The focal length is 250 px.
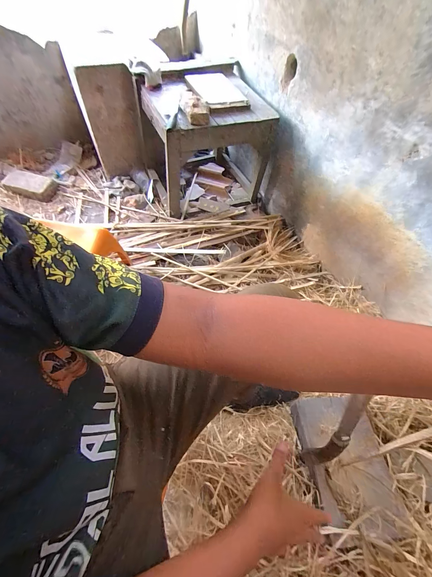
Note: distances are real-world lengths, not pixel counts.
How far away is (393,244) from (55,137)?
150.1 centimetres

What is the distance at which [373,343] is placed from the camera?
18.0 centimetres

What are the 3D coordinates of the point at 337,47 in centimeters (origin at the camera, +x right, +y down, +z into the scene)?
(32.6, -64.5, 67.2)

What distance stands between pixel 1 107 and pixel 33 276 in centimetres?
136.3

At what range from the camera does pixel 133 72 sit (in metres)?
0.86

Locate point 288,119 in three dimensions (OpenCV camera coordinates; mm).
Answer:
(252, -586, 872)

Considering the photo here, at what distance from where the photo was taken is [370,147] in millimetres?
699

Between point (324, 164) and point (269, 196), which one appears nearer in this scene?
point (324, 164)

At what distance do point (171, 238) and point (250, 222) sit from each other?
35.3cm

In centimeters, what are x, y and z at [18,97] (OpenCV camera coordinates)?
(-80.7, -77.9, 102.6)

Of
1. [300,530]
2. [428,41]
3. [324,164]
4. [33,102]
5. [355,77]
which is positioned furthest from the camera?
[33,102]

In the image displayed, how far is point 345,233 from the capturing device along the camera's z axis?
0.86m

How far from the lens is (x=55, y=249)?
21.5 centimetres

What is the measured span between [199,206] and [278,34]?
626mm

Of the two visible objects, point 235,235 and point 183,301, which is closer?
point 183,301

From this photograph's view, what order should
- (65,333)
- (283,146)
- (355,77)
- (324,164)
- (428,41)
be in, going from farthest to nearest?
(283,146) > (324,164) > (355,77) > (428,41) > (65,333)

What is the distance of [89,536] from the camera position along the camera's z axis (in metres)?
0.27

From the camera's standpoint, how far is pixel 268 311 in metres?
0.21

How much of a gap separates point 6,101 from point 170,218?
0.81m

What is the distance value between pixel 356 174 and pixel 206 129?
489mm

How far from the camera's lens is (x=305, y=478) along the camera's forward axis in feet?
1.90

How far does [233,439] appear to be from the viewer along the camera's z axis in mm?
665
